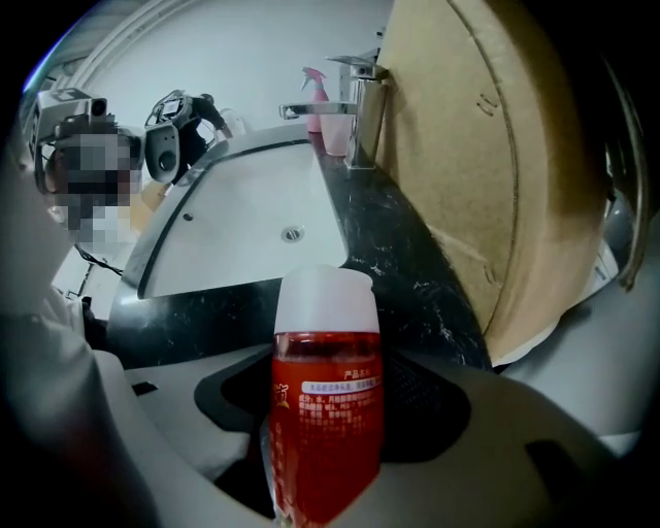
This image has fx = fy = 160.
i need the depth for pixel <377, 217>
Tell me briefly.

It's about 19.5 centimetres away.

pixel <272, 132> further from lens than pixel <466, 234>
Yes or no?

Yes

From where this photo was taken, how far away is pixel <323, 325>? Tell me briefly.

That's 6.7 centimetres.

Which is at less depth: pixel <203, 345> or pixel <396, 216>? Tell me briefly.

Pixel <203, 345> is closer to the camera.

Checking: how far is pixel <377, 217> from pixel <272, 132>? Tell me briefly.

Straight line: 59.1 centimetres.

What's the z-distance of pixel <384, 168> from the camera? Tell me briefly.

Approximately 26.1 centimetres.

